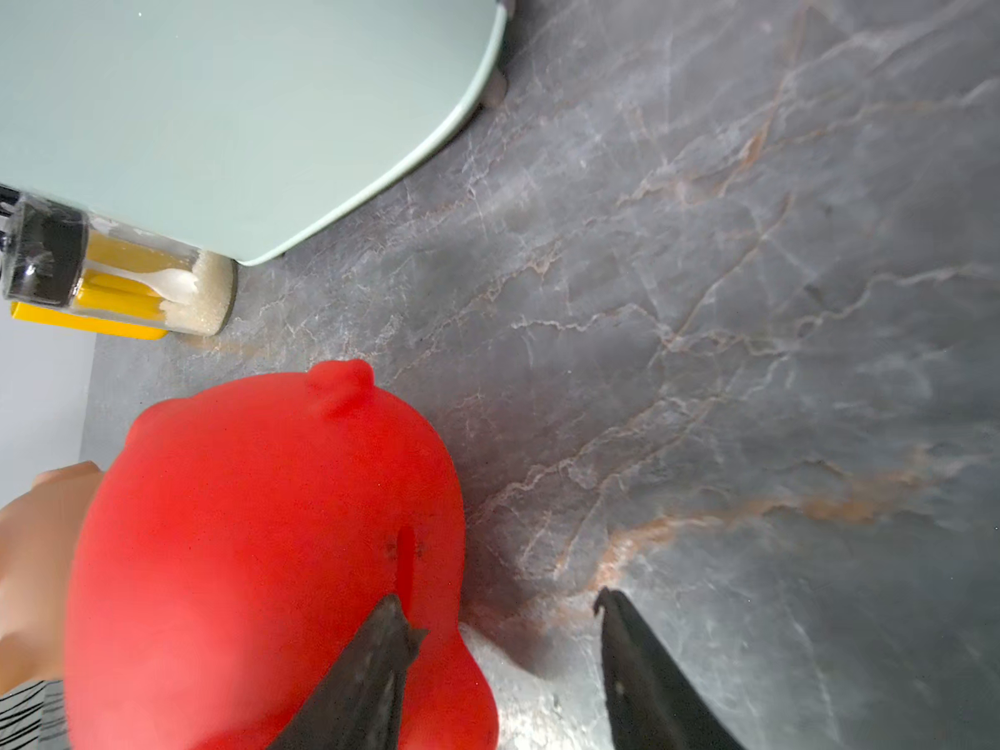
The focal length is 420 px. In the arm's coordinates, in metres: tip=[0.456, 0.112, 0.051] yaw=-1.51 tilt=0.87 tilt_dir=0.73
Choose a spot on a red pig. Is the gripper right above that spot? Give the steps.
Red pig: at (255, 552)
Spot straight below the gripper: (586, 571)
Error right in the image ≈ -0.037 m
Error up in the image ≈ 0.013 m
Image right, in the arm's axes = (cos(yaw), sin(yaw)) = (cos(-1.51), sin(-1.51)) = (0.061, -0.998)
Image up, in the arm's axes = (-sin(yaw), cos(yaw)) = (0.998, 0.061)
Move = error right · image right + error up · image up = -0.037 · (0.061, -0.998) + 0.013 · (0.998, 0.061) = (0.011, 0.038) m
Target = tip + move = (0.456, 0.112) + (0.011, 0.038) = (0.467, 0.150) m
Distance to move = √(0.011² + 0.038²) = 0.040 m
Lined up (within 0.02 m)? 0.040 ≥ 0.02, so no
